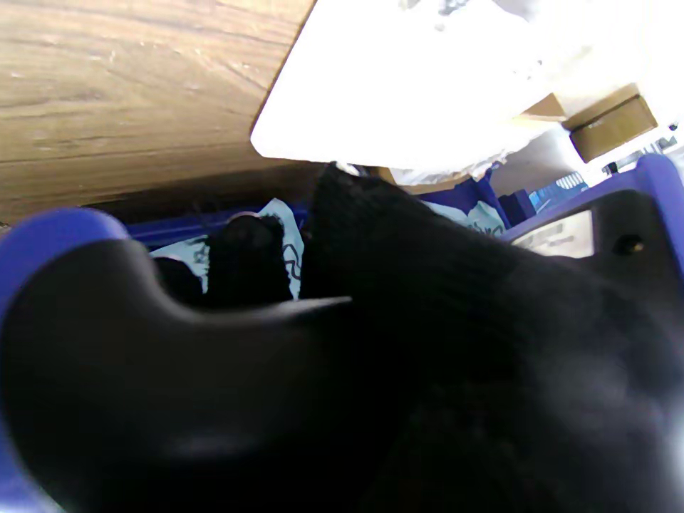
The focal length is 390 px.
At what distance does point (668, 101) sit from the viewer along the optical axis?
0.580 m

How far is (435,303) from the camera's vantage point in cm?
7.7

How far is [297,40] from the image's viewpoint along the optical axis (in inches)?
5.81

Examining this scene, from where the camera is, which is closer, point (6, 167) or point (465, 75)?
point (6, 167)

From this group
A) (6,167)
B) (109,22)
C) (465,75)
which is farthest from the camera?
(465,75)

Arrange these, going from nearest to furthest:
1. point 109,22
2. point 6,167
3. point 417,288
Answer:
point 417,288 → point 109,22 → point 6,167

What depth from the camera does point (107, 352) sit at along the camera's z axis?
6.3 cm

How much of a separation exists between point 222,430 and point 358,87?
158 millimetres

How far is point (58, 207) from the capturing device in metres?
0.187

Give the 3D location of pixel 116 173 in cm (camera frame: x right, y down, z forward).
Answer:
(-10.9, -4.0, 17.9)

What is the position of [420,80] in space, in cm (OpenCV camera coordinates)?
(3.5, -8.0, 17.8)

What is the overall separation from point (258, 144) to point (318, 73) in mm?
52

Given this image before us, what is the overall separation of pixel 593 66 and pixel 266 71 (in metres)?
0.288

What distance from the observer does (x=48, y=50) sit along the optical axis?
0.106m

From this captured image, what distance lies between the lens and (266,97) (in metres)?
0.173

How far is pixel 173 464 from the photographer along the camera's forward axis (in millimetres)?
60

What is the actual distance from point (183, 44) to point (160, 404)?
0.386 feet

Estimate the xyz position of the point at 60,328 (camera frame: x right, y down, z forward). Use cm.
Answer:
(-4.9, 1.2, 6.3)

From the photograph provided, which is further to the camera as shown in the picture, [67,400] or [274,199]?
[274,199]

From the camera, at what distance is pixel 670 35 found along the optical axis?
0.318 m

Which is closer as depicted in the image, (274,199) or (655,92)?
(274,199)

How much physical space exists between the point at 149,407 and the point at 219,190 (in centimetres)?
20.1

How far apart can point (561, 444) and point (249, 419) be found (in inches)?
1.97
